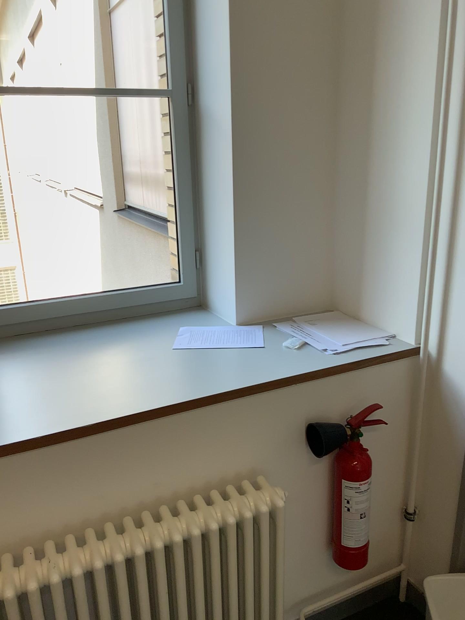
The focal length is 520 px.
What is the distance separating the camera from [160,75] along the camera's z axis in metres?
2.06

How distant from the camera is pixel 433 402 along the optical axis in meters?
1.62

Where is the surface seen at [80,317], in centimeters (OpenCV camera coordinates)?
(-56, 5, 189)

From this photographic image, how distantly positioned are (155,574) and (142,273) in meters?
3.17

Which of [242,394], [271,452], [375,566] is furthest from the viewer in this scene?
[375,566]

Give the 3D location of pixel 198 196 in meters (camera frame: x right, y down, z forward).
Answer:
(-0.13, -0.41, 1.99)

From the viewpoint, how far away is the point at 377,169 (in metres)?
1.66

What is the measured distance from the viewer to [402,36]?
1481 mm

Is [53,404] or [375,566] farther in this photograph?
[375,566]

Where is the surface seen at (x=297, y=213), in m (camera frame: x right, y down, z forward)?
(0.24, -0.32, 1.85)

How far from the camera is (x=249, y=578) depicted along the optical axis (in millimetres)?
1350

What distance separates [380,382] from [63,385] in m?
0.94

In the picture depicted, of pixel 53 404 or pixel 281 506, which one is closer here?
pixel 53 404

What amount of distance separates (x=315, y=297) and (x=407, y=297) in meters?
0.42

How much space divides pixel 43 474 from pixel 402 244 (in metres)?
1.20

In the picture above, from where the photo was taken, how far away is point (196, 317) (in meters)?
1.97

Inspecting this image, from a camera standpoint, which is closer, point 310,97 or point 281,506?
point 281,506

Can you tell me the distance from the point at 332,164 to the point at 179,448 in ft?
3.70

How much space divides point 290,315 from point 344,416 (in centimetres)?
48

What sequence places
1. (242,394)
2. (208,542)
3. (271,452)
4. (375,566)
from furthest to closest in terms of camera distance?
(375,566) → (271,452) → (242,394) → (208,542)

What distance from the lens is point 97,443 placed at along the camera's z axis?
124 cm

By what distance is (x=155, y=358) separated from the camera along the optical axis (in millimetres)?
1571

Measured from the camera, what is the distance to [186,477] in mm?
1378
